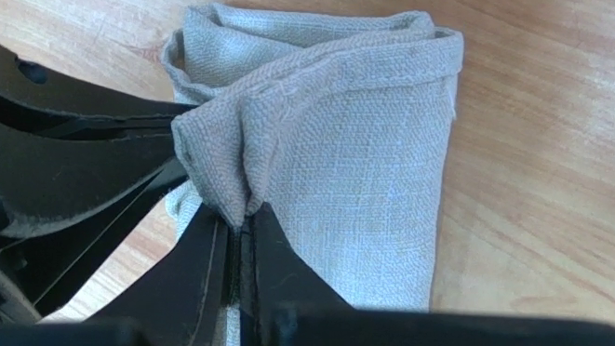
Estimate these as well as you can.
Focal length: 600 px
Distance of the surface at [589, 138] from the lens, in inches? 6.7 inches.
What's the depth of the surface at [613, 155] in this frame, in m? 0.170 metres.
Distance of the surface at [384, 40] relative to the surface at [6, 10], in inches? 6.2 inches.
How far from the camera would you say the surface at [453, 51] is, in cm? 15.9 centimetres.
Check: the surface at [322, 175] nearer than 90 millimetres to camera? Nope.
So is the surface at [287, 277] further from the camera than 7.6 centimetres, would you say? Yep.
